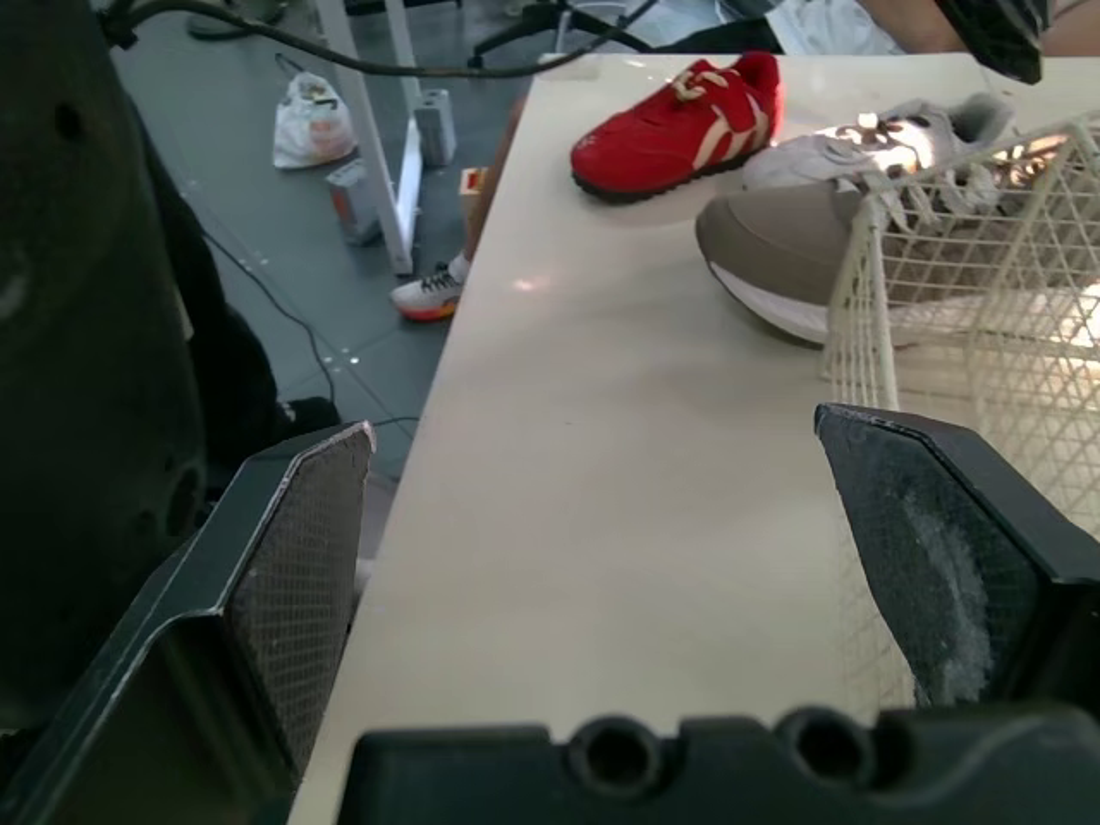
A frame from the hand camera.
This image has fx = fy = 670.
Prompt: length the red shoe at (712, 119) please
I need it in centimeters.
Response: My estimate is 15.3 cm.

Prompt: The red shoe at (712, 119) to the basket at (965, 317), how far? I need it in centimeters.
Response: Somewhere around 21.5 cm.

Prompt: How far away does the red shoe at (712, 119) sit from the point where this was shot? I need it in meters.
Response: The red shoe at (712, 119) sits about 0.451 m away.

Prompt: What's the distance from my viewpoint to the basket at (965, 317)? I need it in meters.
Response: 0.335 m, roughly.

